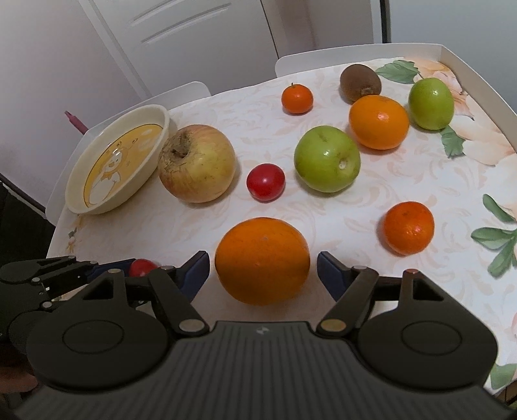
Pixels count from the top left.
- Between the red fruit @ <266, 178> and the large yellowish apple @ <196, 162>, which one is actually smaller?
- the red fruit
- To place the kiwi @ <359, 80> at the red fruit @ <266, 178>, which direction across the image would it travel, left or right?
- left
- Which way, left or right, should the large yellowish apple @ <196, 162> be dragged across the image to reach the kiwi @ <359, 80>?
- right
- Picture-wise, is the kiwi @ <359, 80> up or down from the large yellowish apple @ <196, 162>?
- up
- The direction from the kiwi @ <359, 80> to the red fruit @ <266, 178> in the image: down or up?
- down
